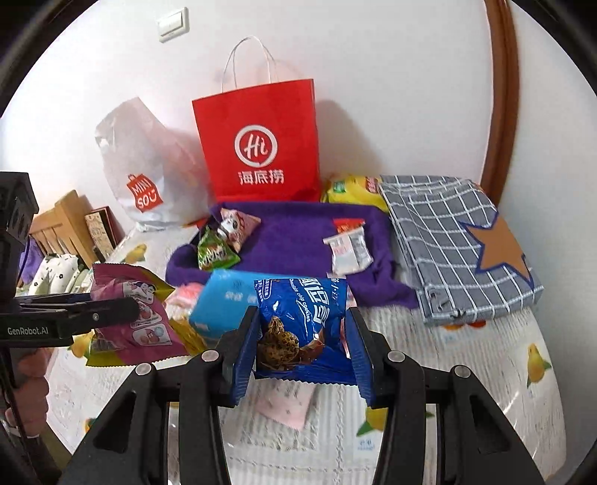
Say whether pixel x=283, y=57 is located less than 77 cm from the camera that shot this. Yes.
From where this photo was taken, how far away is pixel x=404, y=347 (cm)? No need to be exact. 24
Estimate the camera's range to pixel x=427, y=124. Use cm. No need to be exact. 42
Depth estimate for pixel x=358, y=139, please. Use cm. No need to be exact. 47
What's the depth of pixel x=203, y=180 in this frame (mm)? 472
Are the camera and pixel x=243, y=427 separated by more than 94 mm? Yes.
